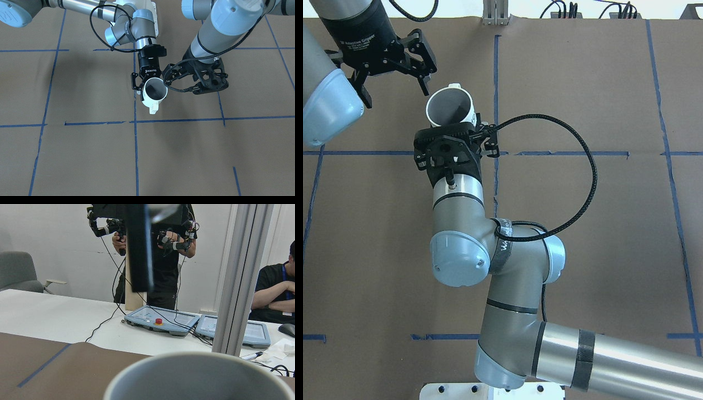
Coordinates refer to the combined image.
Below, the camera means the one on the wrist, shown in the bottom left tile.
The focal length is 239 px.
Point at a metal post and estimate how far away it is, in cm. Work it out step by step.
Location: (243, 276)
Edge pixels: (226, 274), (256, 280)
Apparent size = √((256 - 226)² + (280 - 274)²) = 31 px
True size ≈ 6.0 cm
Depth = focal length · true size / apparent size = 239 · 6.0 / 31 = 46.3 cm
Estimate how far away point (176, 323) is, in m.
1.026
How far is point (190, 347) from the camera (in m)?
0.895
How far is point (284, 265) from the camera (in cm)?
167.1
